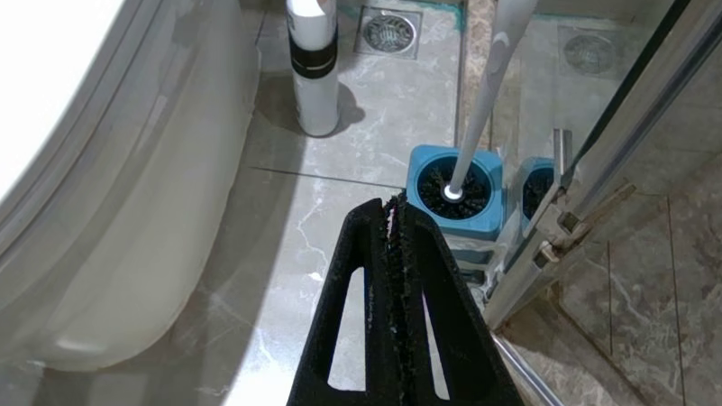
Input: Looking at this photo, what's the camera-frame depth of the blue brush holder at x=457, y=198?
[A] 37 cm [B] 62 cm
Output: [B] 62 cm
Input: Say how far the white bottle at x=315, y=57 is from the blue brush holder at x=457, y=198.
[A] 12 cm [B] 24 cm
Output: [B] 24 cm
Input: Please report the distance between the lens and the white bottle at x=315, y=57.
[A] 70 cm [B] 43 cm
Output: [A] 70 cm
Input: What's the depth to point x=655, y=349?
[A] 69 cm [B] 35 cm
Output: [A] 69 cm
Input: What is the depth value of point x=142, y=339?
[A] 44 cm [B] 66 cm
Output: [B] 66 cm
